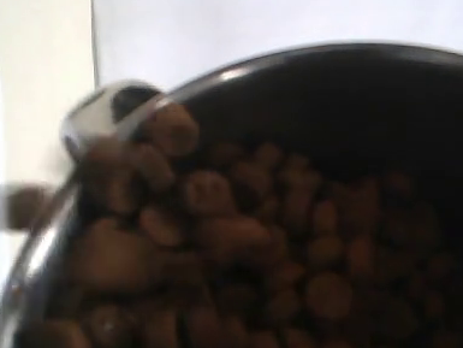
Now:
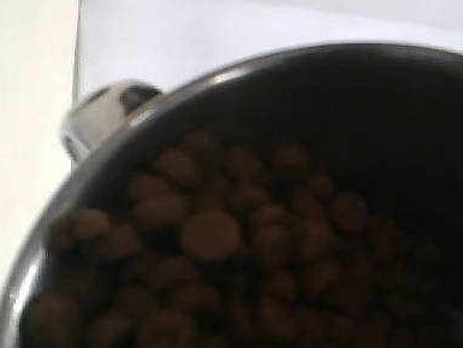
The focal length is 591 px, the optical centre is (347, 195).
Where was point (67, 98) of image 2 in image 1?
[89, 80]
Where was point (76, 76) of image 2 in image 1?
[96, 58]
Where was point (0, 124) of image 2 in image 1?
[26, 114]
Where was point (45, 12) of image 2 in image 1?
out of view
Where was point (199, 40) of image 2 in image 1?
[211, 10]
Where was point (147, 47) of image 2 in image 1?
[160, 22]
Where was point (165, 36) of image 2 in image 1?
[177, 9]
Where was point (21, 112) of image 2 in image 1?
[45, 100]
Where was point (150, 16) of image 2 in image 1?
out of view
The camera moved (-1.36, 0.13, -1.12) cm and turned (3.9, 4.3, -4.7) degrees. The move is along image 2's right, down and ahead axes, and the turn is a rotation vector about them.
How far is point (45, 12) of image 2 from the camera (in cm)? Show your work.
Same point in image 1: out of view, so can't triangulate
Estimated depth ≈ 53.7 cm
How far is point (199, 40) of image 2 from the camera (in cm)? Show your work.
Same point in image 1: (211, 10)
Lens distortion: small
With the camera's turn undone = (211, 10) rotated by (-3.9, -4.3, 4.7) degrees = (181, 38)
Parallax in x = 181 − 199 = -18 px
Pixels from centre = 181 − 347 = -166 px
Depth = (focal length × move right − pixels from centre × move ahead) ÷ parallax = (591 × (-1.36) − (-166) × (-1.12)) ÷ (-18) = (-803.76 − 185.92) ÷ (-18) = -989.68 ÷ (-18) = 55.0 cm
